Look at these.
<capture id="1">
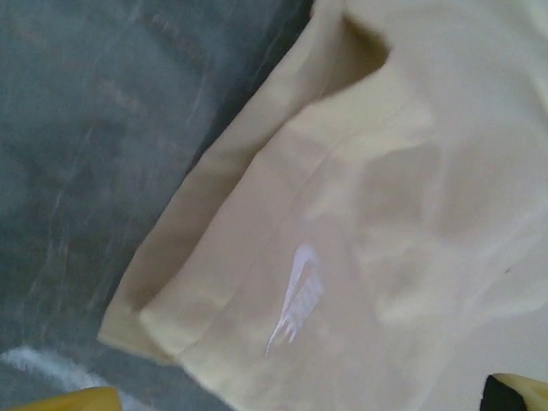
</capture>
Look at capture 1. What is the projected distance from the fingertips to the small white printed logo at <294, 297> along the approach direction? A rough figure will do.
~6 cm
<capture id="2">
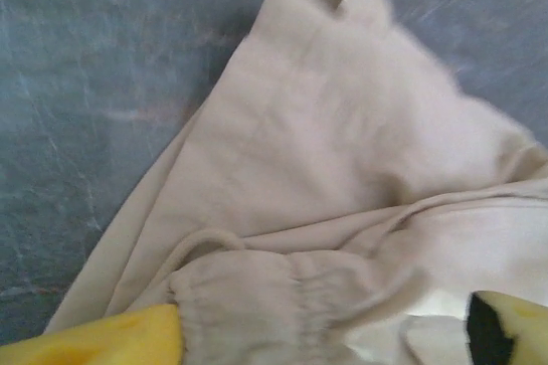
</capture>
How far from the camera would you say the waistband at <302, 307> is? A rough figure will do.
~12 cm
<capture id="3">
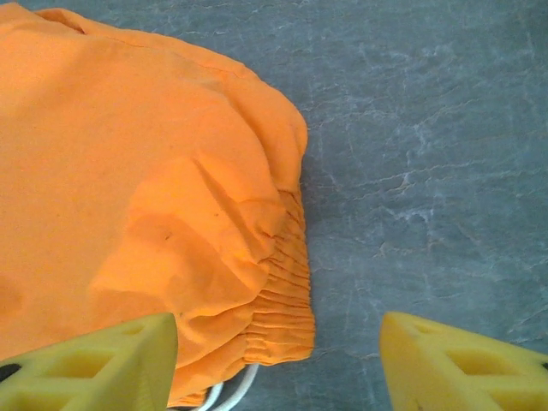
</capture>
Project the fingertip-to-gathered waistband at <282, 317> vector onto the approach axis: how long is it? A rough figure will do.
~7 cm
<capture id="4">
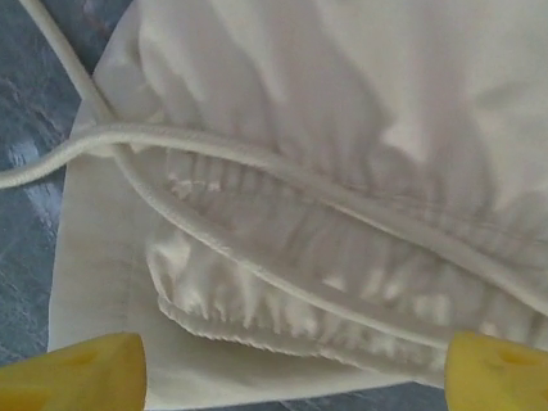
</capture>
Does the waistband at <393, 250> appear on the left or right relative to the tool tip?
right
